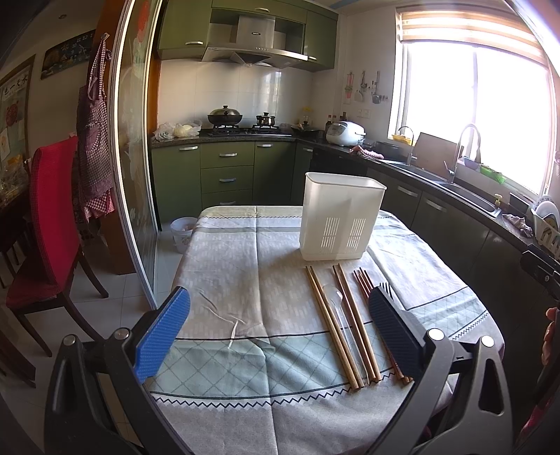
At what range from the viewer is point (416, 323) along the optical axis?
7.2 cm

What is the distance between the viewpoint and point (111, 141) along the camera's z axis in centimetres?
57.9

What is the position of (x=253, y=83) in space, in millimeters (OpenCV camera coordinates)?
(-265, -1561, 1921)

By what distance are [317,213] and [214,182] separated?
1.578 meters

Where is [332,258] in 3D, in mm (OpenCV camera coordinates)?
(107, 58, 416)

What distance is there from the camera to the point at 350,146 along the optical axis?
5.289 ft

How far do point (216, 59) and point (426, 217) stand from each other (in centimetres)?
221.9

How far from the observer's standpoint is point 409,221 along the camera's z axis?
0.980 meters

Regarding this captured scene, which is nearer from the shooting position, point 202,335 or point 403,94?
point 202,335

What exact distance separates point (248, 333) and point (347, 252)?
251mm

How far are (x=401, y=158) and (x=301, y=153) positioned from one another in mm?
874

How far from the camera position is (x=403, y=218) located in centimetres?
102.0

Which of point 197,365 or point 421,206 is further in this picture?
point 421,206

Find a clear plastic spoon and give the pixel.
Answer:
(334, 298)

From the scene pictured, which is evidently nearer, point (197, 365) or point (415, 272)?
point (197, 365)

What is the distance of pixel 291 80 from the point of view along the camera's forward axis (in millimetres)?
2058

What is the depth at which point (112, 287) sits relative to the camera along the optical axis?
1100mm

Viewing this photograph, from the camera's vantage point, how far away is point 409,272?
394mm
